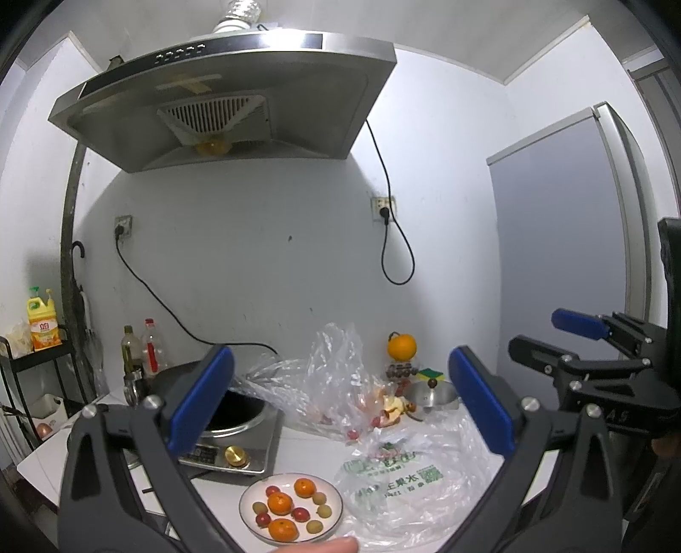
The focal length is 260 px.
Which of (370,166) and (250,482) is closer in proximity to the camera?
(250,482)

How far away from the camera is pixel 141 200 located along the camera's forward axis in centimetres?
75.9

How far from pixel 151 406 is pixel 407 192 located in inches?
39.12

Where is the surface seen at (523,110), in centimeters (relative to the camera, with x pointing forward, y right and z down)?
(99.2, 106.7, -95.0)

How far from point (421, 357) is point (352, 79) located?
3.052 feet

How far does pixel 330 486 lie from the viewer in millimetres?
360

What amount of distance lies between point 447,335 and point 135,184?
139.0 cm

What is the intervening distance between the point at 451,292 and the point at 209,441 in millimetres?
941

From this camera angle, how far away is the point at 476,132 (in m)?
1.007

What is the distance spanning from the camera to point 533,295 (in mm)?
626

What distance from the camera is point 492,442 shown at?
68 millimetres

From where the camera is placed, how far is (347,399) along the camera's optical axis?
0.591 m

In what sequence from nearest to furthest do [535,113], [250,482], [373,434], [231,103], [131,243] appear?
[250,482] → [373,434] → [231,103] → [131,243] → [535,113]

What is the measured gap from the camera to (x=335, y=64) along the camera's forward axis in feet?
1.315

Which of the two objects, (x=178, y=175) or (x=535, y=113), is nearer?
(x=178, y=175)

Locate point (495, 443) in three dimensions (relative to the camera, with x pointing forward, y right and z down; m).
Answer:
(0.065, 0.055, 0.060)

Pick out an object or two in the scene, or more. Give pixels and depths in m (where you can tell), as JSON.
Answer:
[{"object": "fridge", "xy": [562, 238], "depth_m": 0.506}, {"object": "white plate", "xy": [251, 525]}, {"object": "lone orange", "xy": [401, 347], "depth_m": 0.786}, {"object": "crumpled clear bag", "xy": [336, 383]}, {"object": "range hood", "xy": [230, 98], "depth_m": 0.537}, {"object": "steel bowl", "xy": [434, 394], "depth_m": 0.635}]

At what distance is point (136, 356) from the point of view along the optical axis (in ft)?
2.215
